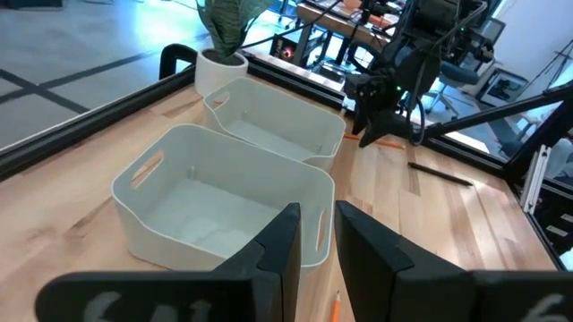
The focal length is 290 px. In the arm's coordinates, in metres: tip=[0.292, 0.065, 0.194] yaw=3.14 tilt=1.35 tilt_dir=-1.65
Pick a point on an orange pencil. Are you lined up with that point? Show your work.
Orange pencil: pixel (337, 300)
Going straight down, the gripper lands: below the picture
Gap right in the picture ~ 0.103 m
Gap up in the picture ~ 0.094 m
Picture right, in the arm's axes = (cos(yaw), sin(yaw)) = (cos(3.14), sin(3.14)) = (-1.000, 0.002)
Picture up, in the arm's axes = (-sin(yaw), cos(yaw)) = (-0.002, -1.000)
Move = gap right * picture right + gap up * picture up = 0.103 * (-1.000, 0.002) + 0.094 * (-0.002, -1.000) = (-0.103, -0.094) m
Goal = tip + move = (0.292, 0.065) + (-0.103, -0.094) = (0.189, -0.029) m
Distance to move = sqrt((-0.103)**2 + (-0.094)**2) = 0.139 m
Lined up (within 0.02 m)? 0.139 >= 0.02, so no
